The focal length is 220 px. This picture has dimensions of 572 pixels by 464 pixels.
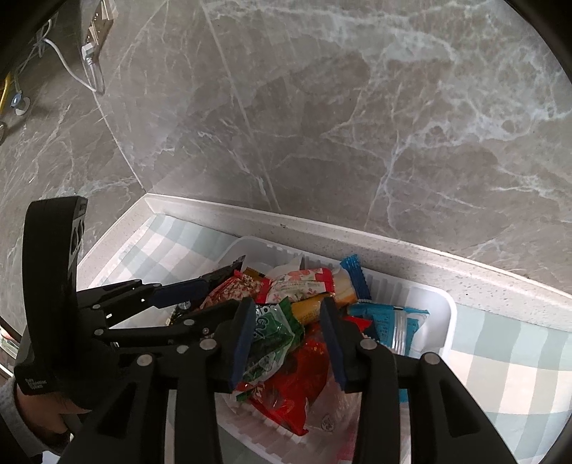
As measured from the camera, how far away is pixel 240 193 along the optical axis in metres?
0.27

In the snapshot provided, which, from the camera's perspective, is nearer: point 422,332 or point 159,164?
point 422,332

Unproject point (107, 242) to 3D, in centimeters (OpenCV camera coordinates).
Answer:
(-45.9, 1.8, 42.6)

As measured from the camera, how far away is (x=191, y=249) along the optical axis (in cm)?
35.1

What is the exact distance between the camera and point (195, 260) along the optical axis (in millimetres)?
329

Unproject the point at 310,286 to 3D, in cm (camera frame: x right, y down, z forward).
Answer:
(2.0, 4.6, 18.0)

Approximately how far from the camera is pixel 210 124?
211 millimetres

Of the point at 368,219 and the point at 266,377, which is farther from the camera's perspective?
the point at 368,219

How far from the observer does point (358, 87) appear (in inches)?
4.49

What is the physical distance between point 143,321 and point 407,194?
1.210 feet

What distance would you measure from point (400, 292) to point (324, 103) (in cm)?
17.6

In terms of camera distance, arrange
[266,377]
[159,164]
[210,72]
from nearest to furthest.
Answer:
[266,377] < [210,72] < [159,164]

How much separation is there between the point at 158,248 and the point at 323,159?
0.37 metres

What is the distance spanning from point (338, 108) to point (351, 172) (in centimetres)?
5.4

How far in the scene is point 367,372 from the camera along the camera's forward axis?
0.197ft

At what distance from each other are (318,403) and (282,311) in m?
0.08

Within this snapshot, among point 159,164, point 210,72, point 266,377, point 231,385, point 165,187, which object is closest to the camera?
point 231,385

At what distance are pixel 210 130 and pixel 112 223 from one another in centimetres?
44.3

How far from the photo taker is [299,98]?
5.60 inches

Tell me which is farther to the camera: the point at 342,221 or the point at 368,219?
the point at 342,221

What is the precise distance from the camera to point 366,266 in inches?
8.21

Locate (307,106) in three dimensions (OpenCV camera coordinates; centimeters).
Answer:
(1.6, -9.5, 14.5)

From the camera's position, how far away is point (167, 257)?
35.8cm
